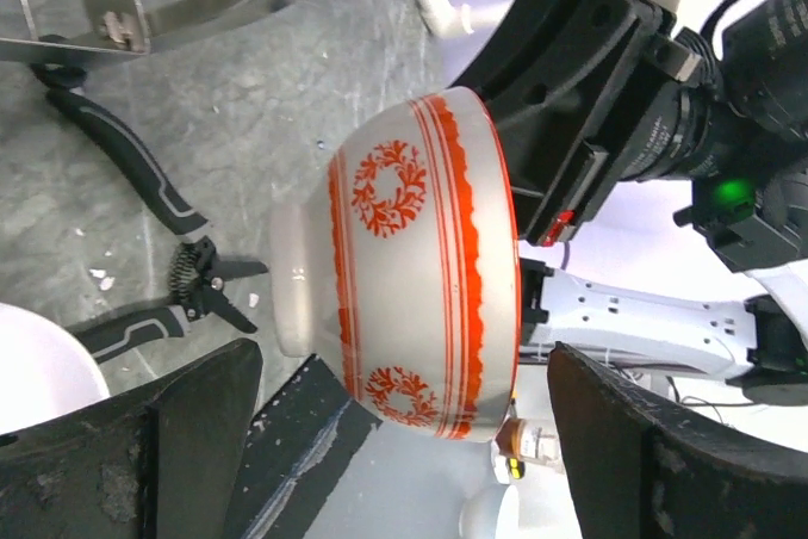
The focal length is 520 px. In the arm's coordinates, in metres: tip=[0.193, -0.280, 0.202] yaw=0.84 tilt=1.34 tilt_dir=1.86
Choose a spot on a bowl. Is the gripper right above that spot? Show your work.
Bowl: at (393, 251)
Going straight down, the gripper lands at: (21, 340)
Gap right in the image ≈ -0.027 m (measured parallel to the ground, though from here the point appears right of the landing spot)
Gap up in the image ≈ 0.024 m
Image right, in the arm's axes = (cos(yaw), sin(yaw)) = (cos(0.84), sin(0.84)) = (0.667, 0.745)
Image up, in the arm's axes = (-sin(yaw), cos(yaw)) = (-0.745, 0.667)
Move = gap right * image right + gap up * image up = -0.027 * (0.667, 0.745) + 0.024 * (-0.745, 0.667) = (-0.036, -0.004) m
Target = tip + move = (0.193, -0.280) + (-0.036, -0.004) = (0.157, -0.284) m
Length of the move = sqrt((-0.036)^2 + (-0.004)^2) = 0.036 m
Lined up (within 0.02 m)? 0.036 >= 0.02, so no
